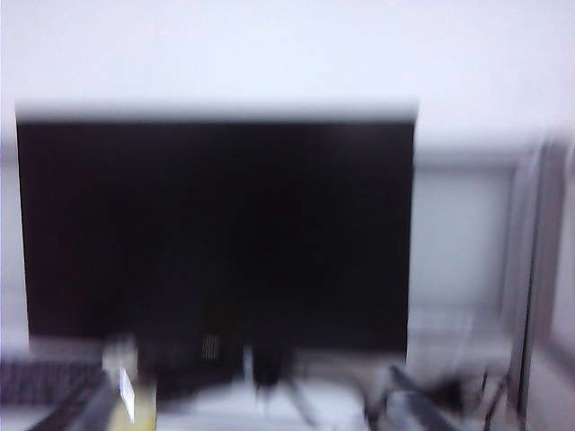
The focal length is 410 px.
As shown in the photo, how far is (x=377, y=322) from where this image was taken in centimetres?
54.8

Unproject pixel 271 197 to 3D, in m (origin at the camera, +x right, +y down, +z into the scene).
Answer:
(-0.028, -0.023, 0.542)

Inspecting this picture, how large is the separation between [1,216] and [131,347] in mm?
339

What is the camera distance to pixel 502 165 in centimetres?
62.4

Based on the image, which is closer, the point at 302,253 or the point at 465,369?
the point at 302,253

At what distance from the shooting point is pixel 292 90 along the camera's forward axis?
63.6 centimetres

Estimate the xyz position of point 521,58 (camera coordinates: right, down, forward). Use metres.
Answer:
(0.338, -0.230, 0.606)

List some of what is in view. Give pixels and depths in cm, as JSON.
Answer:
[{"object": "bottle", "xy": [133, 399], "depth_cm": 39.6}]

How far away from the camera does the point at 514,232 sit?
2.076 feet

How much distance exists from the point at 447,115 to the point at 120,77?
51.4 cm

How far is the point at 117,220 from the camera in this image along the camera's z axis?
1.859 feet

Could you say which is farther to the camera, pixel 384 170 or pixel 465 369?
pixel 465 369

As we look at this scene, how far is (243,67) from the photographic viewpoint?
63.6cm

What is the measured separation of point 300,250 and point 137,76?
1.259 ft

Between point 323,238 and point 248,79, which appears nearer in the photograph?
point 323,238

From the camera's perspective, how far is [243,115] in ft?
1.766

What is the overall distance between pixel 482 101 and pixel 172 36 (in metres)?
0.486

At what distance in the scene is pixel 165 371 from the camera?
2.086 feet
